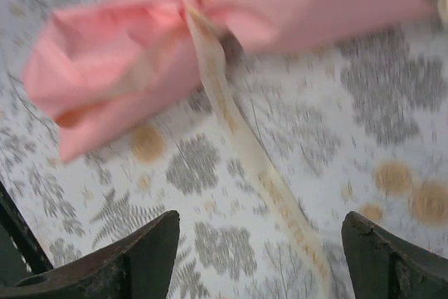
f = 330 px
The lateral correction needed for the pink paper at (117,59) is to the left.
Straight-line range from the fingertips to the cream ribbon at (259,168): 174 millimetres.
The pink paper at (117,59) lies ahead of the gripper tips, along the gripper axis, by 190 millimetres.
